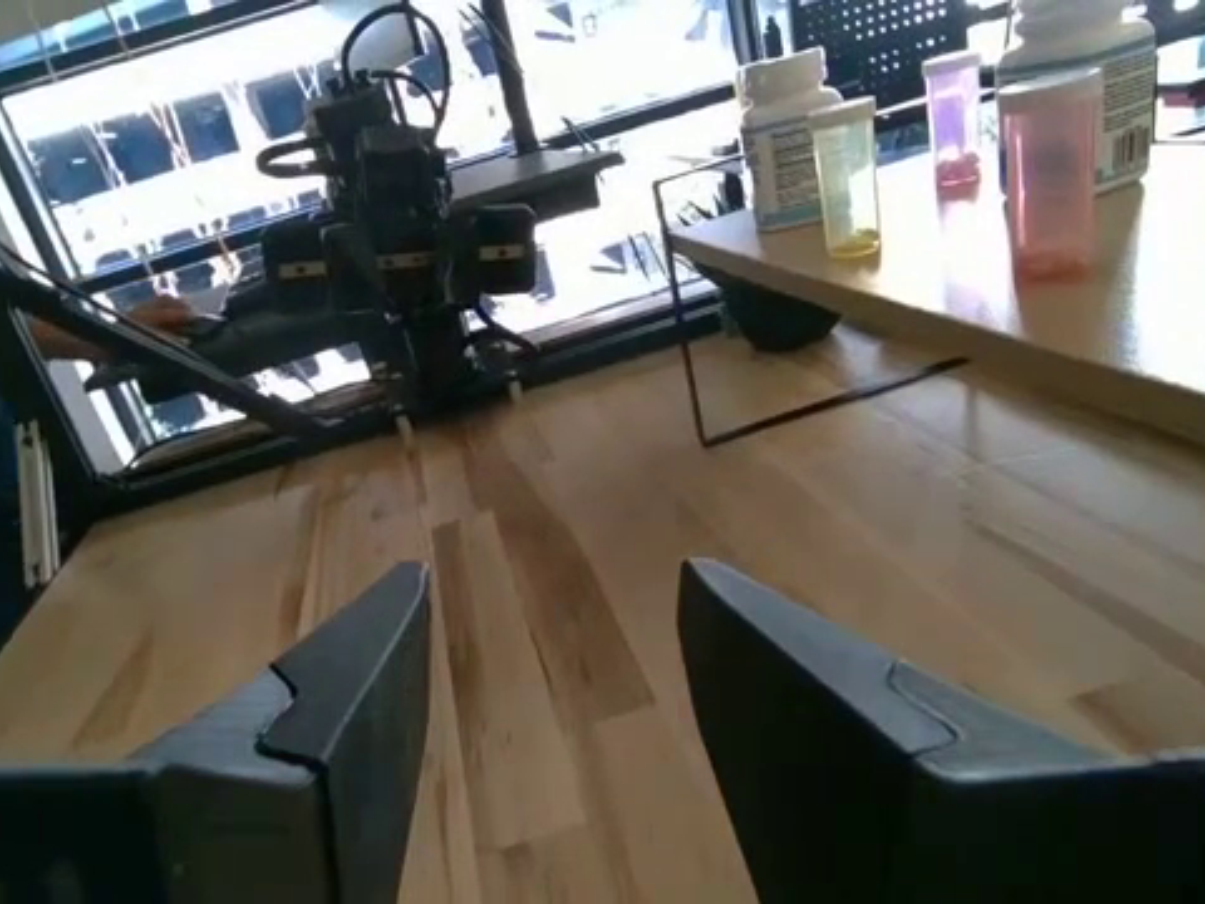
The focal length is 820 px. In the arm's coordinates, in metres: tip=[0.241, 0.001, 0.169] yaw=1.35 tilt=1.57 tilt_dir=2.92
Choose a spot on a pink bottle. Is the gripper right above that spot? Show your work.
Pink bottle: at (1045, 104)
Spot straight below the gripper: below the image
Offset right in the image ≈ 0.173 m
Offset up in the image ≈ 0.174 m
Image right, in the arm's axes = (cos(yaw), sin(yaw)) = (cos(1.35), sin(1.35)) = (0.219, 0.976)
Image up, in the arm's axes = (-sin(yaw), cos(yaw)) = (-0.976, 0.219)
Move = offset right × image right + offset up × image up = 0.173 × (0.219, 0.976) + 0.174 × (-0.976, 0.219) = (-0.132, 0.207) m
New position = tip + move = (0.241, 0.001) + (-0.132, 0.207) = (0.109, 0.208) m
Distance to move = √((-0.132)² + 0.207²) = 0.246 m
Lined up (within 0.02 m)? 0.246 ≥ 0.02, so no
